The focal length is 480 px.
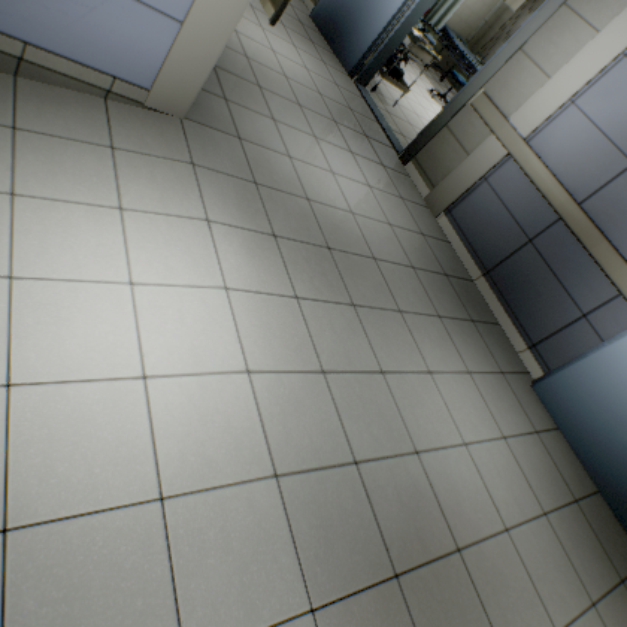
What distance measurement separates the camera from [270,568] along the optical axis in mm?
1915

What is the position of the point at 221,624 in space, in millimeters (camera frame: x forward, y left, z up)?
(1727, 319, -1060)

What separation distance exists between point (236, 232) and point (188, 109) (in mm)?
1037

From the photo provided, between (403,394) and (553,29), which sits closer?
(403,394)

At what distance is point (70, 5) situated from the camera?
8.01 feet

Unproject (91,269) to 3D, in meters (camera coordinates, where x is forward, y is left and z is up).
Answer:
(2.21, 1.05, 0.21)

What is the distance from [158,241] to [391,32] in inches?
196

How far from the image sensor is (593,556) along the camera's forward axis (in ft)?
10.9

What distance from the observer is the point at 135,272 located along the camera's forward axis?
2.33m

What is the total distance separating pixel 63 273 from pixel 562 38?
4.69 meters

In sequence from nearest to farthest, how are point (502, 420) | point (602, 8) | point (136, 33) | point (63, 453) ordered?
point (63, 453)
point (136, 33)
point (502, 420)
point (602, 8)

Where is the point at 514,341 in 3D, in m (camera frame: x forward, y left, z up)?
(4.46, -1.82, -0.23)

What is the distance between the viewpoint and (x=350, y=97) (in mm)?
5821

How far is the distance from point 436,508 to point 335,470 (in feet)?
2.22

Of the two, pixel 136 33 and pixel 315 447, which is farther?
pixel 136 33

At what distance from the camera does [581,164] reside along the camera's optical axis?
13.5 feet

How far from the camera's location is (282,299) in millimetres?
2824

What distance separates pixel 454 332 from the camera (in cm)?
392

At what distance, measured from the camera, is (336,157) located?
14.8 feet

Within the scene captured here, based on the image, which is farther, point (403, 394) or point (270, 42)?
point (270, 42)

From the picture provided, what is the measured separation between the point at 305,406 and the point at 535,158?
3.40 m

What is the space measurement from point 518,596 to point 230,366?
1.93m

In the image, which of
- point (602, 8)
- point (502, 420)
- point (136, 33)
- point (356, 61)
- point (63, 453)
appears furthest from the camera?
point (356, 61)
